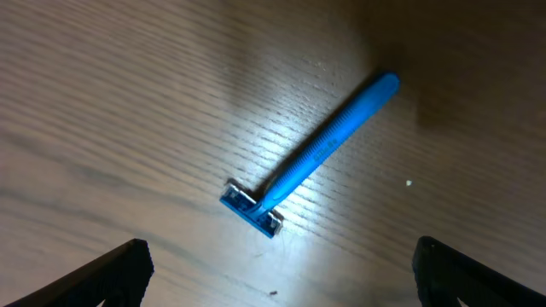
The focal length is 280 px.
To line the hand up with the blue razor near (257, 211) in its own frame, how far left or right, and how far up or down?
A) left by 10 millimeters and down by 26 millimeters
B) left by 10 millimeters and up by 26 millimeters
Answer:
A
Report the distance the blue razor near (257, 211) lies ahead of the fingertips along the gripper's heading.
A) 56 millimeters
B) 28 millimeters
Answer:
A
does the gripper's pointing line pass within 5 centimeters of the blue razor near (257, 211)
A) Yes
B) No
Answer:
A
